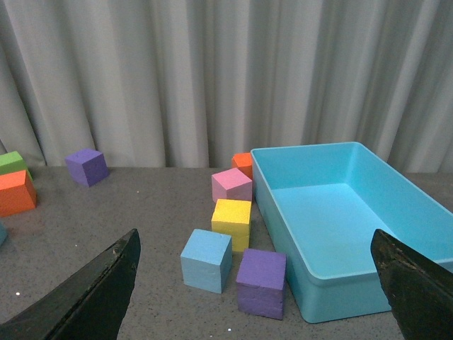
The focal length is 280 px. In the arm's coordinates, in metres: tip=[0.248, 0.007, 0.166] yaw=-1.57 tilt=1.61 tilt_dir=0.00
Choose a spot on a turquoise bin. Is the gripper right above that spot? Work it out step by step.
Turquoise bin: at (283, 234)
Where the gripper would land: below the picture
Error right in the picture ≈ 0.066 m
Error up in the picture ≈ 0.236 m
Picture right, in the arm's axes = (cos(yaw), sin(yaw)) = (cos(-1.57), sin(-1.57)) = (0.001, -1.000)
Picture up, in the arm's axes = (-sin(yaw), cos(yaw)) = (1.000, 0.001)
Move = error right · picture right + error up · picture up = 0.066 · (0.001, -1.000) + 0.236 · (1.000, 0.001) = (0.236, -0.066) m
Target = tip + move = (0.248, 0.007) + (0.236, -0.066) = (0.484, -0.059) m
Distance to move = √(0.236² + (-0.066)²) = 0.245 m
Lined up (within 0.02 m)? 0.245 ≥ 0.02, so no
